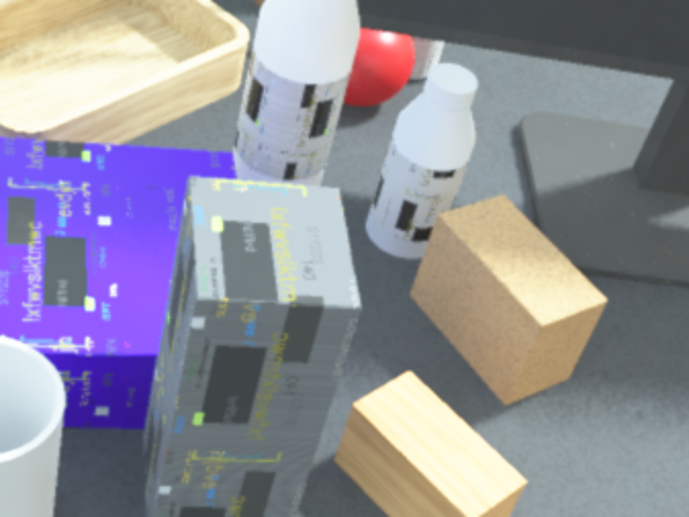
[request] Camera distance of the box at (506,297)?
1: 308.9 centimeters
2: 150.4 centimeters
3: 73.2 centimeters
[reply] 3: 73.2 centimeters
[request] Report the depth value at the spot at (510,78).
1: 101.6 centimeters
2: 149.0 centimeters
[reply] 1: 101.6 centimeters
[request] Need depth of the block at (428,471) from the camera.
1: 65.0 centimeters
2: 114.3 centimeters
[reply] 1: 65.0 centimeters
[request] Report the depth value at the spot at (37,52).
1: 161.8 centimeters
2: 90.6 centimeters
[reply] 2: 90.6 centimeters
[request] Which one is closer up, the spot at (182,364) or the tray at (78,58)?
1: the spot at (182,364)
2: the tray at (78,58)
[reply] 1: the spot at (182,364)
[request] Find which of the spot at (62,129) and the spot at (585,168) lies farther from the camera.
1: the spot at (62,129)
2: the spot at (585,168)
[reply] 2: the spot at (585,168)
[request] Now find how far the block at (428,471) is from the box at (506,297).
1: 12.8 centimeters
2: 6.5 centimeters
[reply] 1: 12.8 centimeters
